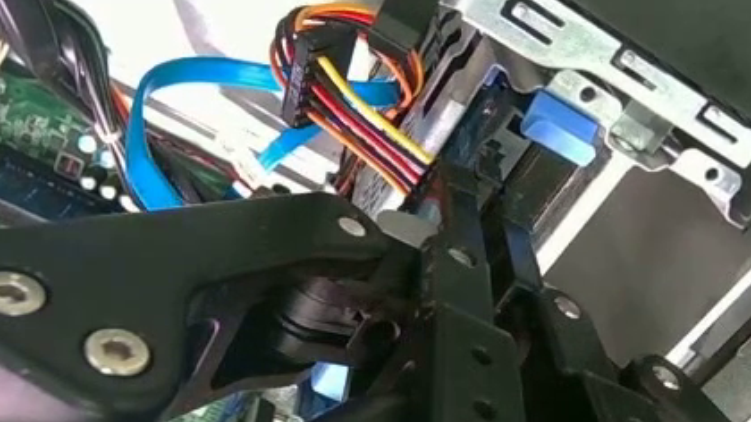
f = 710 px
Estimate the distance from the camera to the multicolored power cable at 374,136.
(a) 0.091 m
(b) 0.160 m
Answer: b
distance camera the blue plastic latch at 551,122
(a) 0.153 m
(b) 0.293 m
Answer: a
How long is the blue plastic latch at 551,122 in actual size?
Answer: 0.016 m
